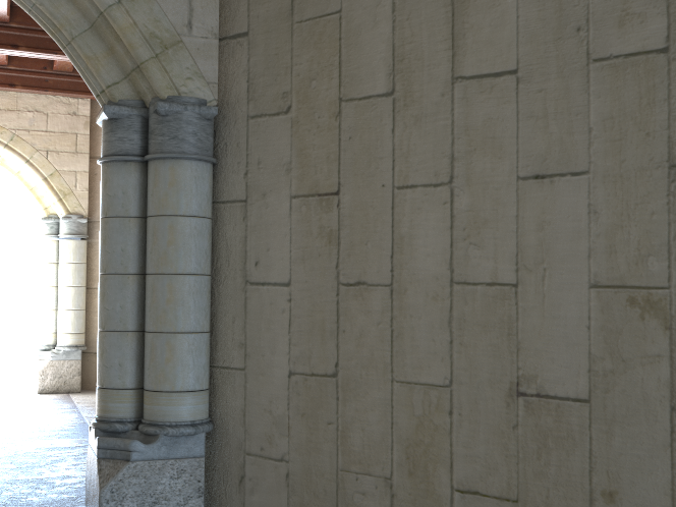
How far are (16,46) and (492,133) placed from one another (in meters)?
5.64

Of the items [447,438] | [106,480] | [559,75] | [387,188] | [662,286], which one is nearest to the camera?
[662,286]

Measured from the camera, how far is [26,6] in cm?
370

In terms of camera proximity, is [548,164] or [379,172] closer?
[548,164]

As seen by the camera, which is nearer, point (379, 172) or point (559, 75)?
point (559, 75)

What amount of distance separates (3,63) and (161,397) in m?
6.20

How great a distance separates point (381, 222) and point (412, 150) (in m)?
0.28

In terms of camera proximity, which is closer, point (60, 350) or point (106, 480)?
point (106, 480)

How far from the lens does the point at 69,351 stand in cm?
902

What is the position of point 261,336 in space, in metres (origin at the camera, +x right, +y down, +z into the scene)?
(-0.30, 0.33, 3.59)

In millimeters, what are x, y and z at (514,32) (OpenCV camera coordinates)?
(567, -710, 2881)

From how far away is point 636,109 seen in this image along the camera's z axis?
2.60 metres

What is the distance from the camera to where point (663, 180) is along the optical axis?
8.31 feet

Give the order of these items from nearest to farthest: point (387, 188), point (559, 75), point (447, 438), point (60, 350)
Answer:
point (559, 75)
point (447, 438)
point (387, 188)
point (60, 350)

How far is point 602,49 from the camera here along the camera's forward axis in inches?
105

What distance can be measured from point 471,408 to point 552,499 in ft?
1.27

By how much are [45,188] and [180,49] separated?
19.3 feet

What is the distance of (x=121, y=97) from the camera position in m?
3.74

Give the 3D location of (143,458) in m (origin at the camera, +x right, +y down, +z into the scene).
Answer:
(-0.75, 0.80, 3.53)

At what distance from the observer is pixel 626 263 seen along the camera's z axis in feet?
8.51

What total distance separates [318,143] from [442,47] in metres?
0.63

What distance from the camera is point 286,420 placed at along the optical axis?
3474mm

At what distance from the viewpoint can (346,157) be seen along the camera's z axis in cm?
333
